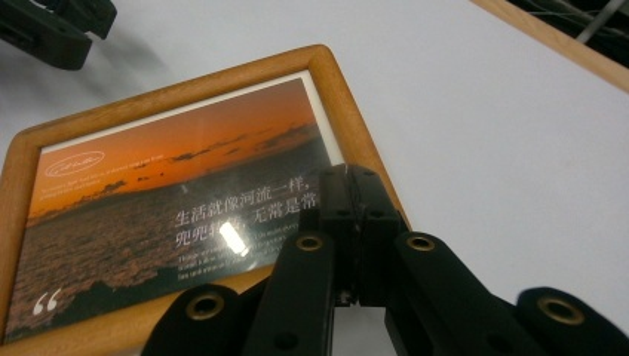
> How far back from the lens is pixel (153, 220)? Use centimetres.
14 cm
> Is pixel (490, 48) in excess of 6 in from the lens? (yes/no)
Yes
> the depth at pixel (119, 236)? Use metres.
0.13 m
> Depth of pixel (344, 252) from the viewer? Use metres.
0.08 m
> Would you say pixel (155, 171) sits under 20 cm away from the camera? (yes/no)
Yes
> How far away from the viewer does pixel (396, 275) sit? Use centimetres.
7 cm
